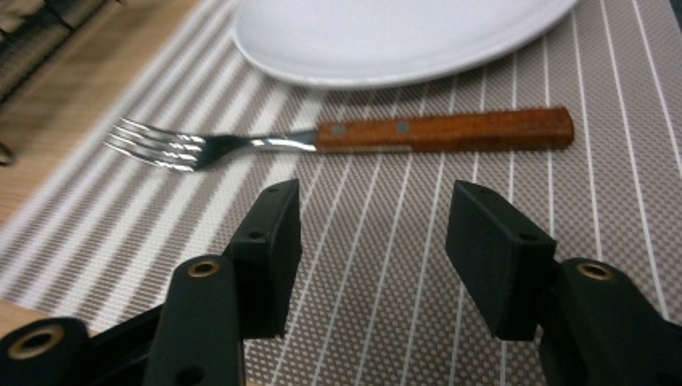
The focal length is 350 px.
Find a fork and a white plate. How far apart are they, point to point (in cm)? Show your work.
Fork: pixel (346, 139), depth ≈ 14.6 cm
White plate: pixel (338, 76), depth ≈ 15.8 cm
Offset in the image plane ≈ 3.0 cm
Depth offset = 15.8 − 14.6 = 1.2 cm
Distance = √(offset in the image plane² + depth offset²) = √(3.0² + 1.2²) = 3.2 cm
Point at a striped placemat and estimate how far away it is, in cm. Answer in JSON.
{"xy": [610, 185], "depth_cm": 11.7}
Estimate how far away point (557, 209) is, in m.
0.117
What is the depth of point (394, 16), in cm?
20.3
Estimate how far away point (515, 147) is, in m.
0.132
